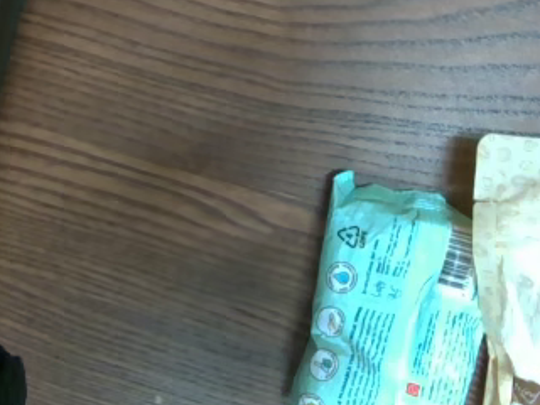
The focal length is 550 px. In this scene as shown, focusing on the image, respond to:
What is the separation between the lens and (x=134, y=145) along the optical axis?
0.255m

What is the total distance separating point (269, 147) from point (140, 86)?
0.214 feet

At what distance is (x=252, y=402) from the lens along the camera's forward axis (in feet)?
0.868

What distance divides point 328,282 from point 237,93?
93 mm

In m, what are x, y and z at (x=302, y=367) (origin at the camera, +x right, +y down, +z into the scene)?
(0.014, 0.070, 0.236)

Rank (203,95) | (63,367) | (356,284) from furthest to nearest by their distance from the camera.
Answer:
1. (63,367)
2. (203,95)
3. (356,284)

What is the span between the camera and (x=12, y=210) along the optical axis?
0.866 feet

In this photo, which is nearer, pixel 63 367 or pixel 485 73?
pixel 485 73

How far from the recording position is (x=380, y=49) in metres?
0.240

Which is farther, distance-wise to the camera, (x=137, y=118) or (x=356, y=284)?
(x=137, y=118)

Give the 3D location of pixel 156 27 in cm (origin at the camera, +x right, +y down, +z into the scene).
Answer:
(-5.2, -8.0, 24.8)

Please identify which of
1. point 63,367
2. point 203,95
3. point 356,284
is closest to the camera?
point 356,284

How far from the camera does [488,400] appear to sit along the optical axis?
0.795 feet

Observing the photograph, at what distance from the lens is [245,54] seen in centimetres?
24.6

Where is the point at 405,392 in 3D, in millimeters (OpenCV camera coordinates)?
(57, 79, 230)

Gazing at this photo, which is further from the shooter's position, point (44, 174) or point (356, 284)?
point (44, 174)

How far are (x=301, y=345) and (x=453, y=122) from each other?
0.123 m

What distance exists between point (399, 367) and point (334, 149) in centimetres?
9.7

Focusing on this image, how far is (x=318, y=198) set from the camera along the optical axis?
250mm

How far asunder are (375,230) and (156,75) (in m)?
0.121

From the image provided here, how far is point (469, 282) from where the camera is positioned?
226 millimetres

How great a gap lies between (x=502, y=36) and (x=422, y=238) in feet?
0.317

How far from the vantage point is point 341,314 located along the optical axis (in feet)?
0.752
